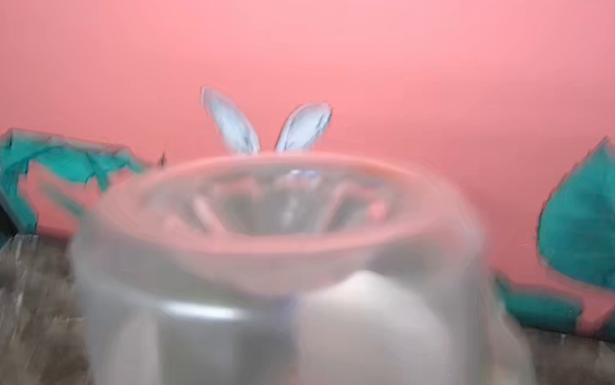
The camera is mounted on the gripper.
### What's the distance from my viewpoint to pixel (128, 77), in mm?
Close to 509 millimetres.

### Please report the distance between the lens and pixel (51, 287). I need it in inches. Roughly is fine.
It's 25 inches away.

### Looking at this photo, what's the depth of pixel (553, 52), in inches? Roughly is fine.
Looks like 16 inches.

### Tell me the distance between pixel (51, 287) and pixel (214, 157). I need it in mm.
Just about 354 millimetres.

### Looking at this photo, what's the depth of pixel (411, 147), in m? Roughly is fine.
Somewhere near 0.49 metres.

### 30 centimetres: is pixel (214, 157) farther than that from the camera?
yes

